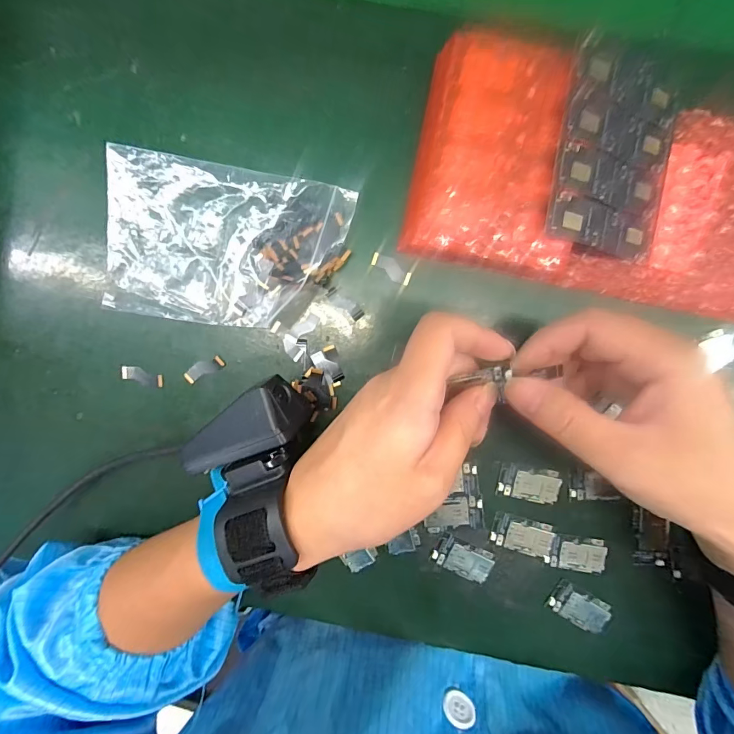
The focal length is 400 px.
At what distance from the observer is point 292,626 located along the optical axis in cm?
30.4

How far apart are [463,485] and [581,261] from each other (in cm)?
15.7

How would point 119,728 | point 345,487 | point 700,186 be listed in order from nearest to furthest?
1. point 345,487
2. point 119,728
3. point 700,186

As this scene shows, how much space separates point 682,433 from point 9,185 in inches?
15.83

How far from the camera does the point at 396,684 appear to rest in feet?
0.78

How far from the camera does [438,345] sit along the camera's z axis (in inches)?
6.76

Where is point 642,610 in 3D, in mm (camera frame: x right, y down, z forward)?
(182, 161, 265)

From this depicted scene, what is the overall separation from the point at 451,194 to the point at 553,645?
0.966 ft

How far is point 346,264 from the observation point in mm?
253

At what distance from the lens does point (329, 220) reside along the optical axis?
24.1cm

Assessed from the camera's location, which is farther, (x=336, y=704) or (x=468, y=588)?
(x=468, y=588)

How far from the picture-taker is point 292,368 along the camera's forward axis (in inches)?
10.12

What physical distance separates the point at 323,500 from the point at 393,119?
219mm

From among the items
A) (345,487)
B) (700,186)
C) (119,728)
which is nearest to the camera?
(345,487)

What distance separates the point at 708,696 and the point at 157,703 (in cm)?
32.6

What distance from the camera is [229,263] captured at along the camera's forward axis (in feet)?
0.82

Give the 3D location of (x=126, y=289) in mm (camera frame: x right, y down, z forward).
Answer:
(-152, -49, 254)

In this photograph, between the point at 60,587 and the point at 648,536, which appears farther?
the point at 648,536

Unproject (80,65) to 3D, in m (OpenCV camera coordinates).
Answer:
(-0.178, -0.187, 0.249)

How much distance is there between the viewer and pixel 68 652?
20.3 centimetres

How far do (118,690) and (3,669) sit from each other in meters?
0.05

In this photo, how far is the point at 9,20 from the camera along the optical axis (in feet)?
0.81
